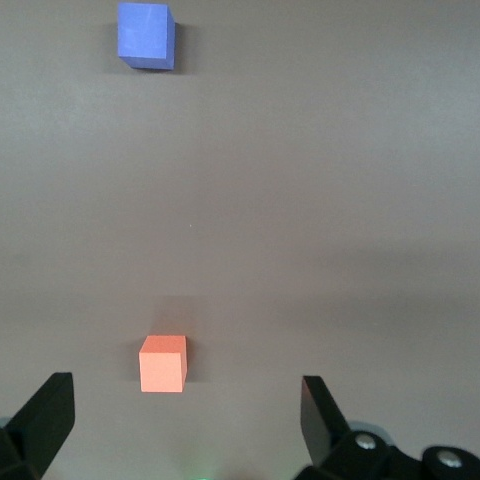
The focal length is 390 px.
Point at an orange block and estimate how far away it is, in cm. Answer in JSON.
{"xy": [162, 365], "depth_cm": 55.8}
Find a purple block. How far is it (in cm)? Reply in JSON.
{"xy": [145, 34], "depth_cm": 46.2}
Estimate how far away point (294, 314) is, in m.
0.59
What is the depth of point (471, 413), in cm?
62.1
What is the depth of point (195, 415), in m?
0.64
